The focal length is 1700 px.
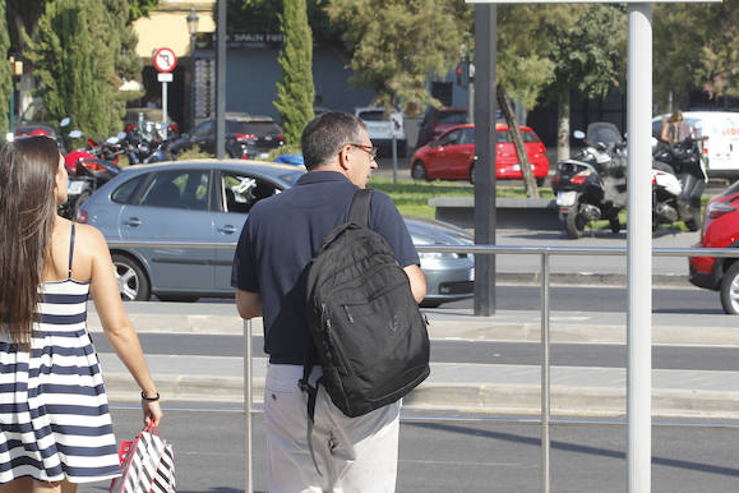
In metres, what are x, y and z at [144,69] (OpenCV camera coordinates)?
(-8.48, -6.67, 64.01)

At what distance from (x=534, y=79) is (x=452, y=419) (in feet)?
71.3

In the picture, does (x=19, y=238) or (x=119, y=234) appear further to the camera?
(x=119, y=234)

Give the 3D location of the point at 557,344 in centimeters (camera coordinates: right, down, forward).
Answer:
(92, 48, 839)

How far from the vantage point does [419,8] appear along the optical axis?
31376 mm

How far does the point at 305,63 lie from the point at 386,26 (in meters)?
13.8

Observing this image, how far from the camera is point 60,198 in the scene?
16.2ft

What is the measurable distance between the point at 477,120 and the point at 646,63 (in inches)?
322

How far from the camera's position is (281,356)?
5057 millimetres

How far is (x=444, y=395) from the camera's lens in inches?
380

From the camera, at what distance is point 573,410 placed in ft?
27.4

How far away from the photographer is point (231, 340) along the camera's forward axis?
355 inches

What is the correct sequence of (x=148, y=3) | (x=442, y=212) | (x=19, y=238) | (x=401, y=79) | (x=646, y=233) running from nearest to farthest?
1. (x=19, y=238)
2. (x=646, y=233)
3. (x=442, y=212)
4. (x=401, y=79)
5. (x=148, y=3)

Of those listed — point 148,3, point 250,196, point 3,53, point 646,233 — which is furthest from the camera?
point 148,3

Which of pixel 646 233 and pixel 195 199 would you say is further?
pixel 195 199

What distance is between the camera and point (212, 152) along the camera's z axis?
1635 inches

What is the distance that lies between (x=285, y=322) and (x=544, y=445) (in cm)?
340

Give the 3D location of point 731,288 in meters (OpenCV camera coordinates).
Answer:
(1.86, 0.21, 8.72)

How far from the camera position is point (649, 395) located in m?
7.23

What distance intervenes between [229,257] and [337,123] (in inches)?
171

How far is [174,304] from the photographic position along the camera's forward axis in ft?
33.4

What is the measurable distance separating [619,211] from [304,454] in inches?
816

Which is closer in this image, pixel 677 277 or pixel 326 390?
pixel 326 390
